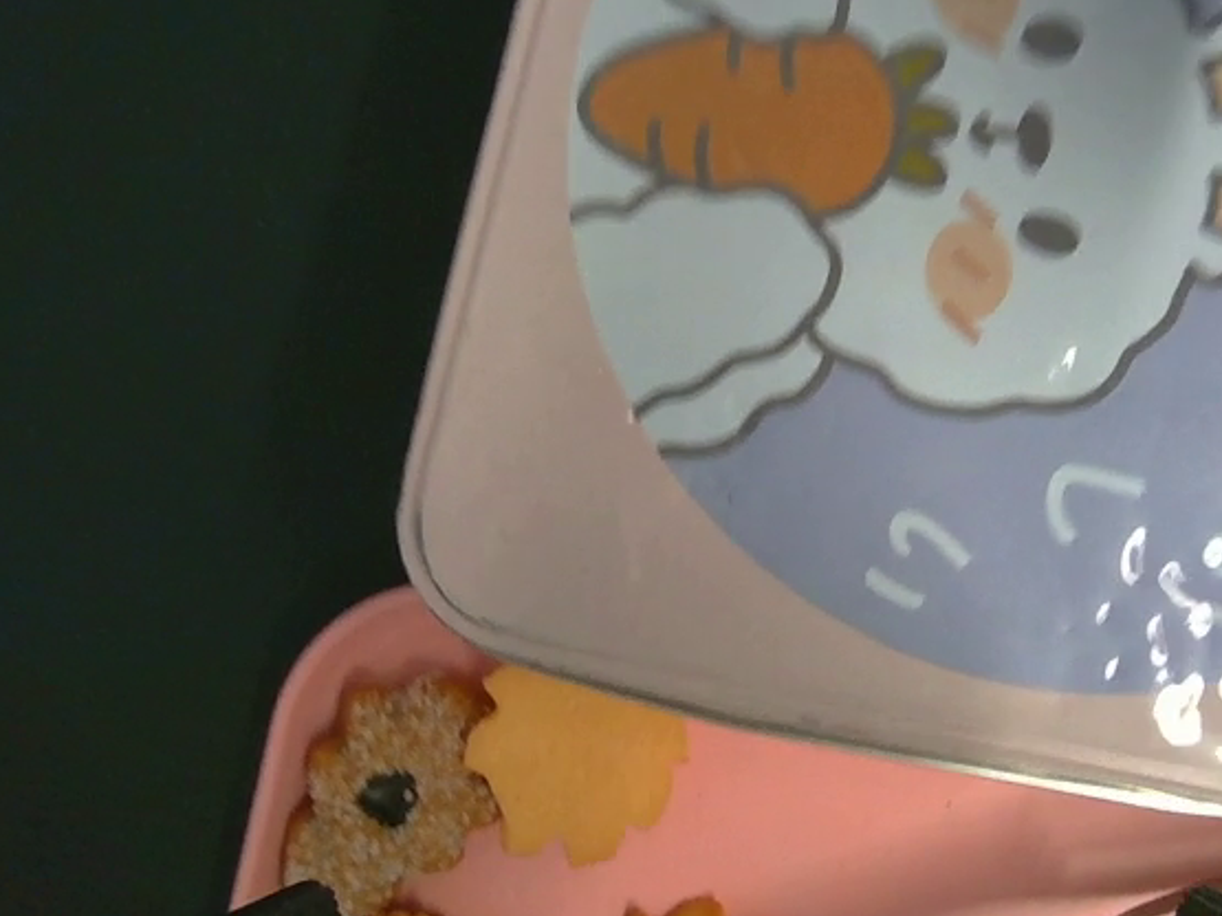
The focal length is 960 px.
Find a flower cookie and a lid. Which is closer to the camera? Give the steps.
Flower cookie: pixel (388, 815), depth ≈ 18.6 cm
Lid: pixel (1038, 386), depth ≈ 14.5 cm
Comparison: 14.5 < 18.6
Answer: lid
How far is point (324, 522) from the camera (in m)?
0.197
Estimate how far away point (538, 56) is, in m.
0.143
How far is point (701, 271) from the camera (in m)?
0.144
